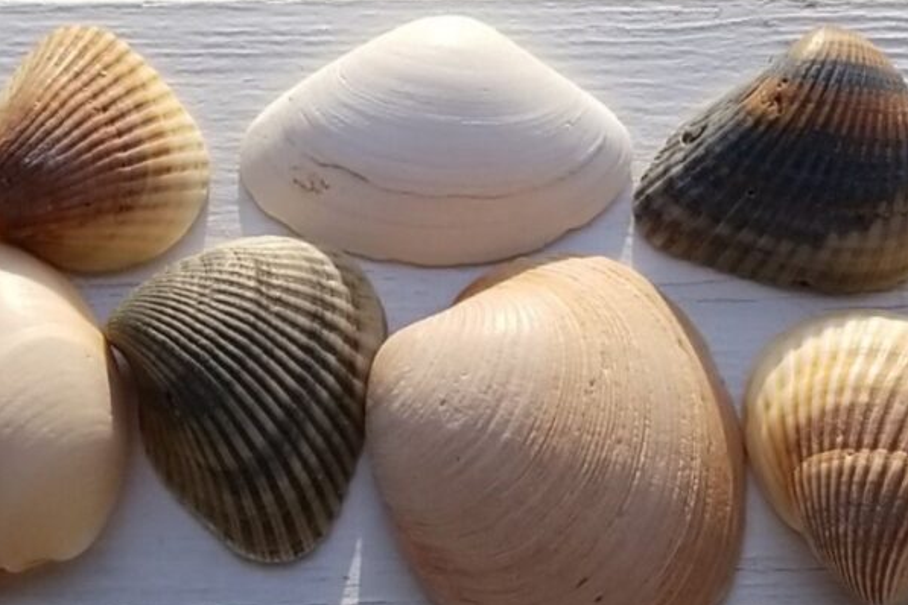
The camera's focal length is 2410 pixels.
the smooth white clam shell near (434, 148) overall length = 7.7 centimetres
the dark gray ribbed shell near (254, 385) est. width = 4.3 centimetres
the dark gray ribbed shell near (254, 385) actual length = 6.1 centimetres
the dark gray ribbed shell near (254, 385) camera range = 45.7 centimetres
